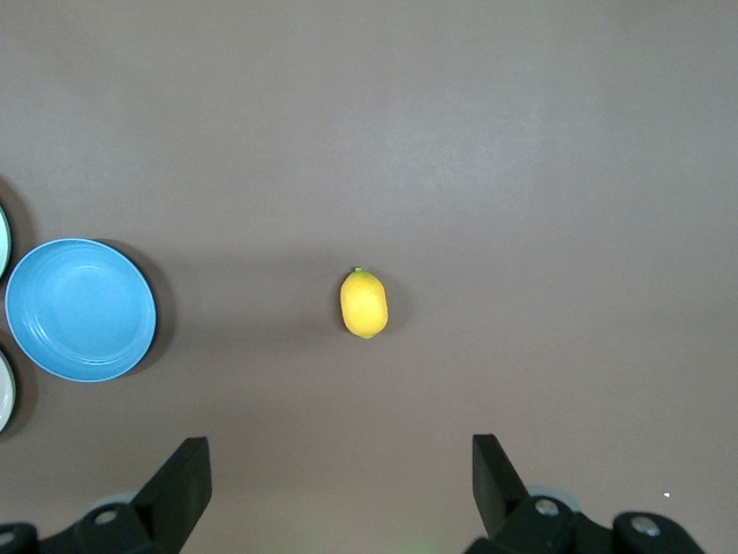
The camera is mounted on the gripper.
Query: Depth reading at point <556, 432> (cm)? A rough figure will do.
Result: Approximately 65 centimetres
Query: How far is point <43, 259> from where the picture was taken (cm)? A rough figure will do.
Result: Approximately 59 centimetres
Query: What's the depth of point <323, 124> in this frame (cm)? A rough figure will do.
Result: Approximately 58 centimetres
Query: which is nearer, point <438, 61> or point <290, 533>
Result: Point <438, 61>
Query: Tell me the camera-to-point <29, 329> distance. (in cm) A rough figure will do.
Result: Approximately 60 centimetres
